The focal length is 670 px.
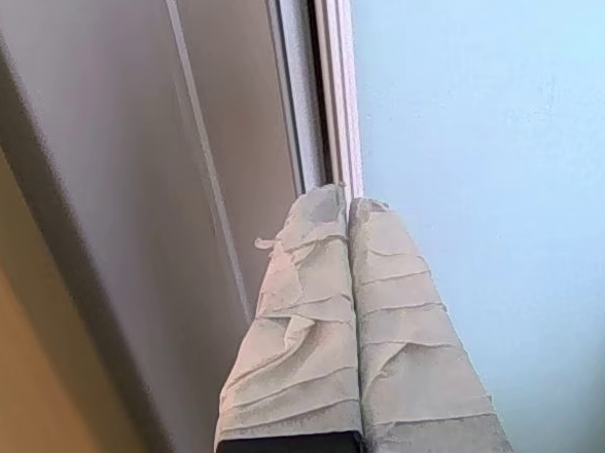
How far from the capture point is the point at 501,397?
625 mm

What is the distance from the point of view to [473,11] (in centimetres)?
39.1

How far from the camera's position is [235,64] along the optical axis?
38.0cm

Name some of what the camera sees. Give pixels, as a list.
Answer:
- glass (542,67)

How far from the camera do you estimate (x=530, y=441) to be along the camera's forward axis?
670mm
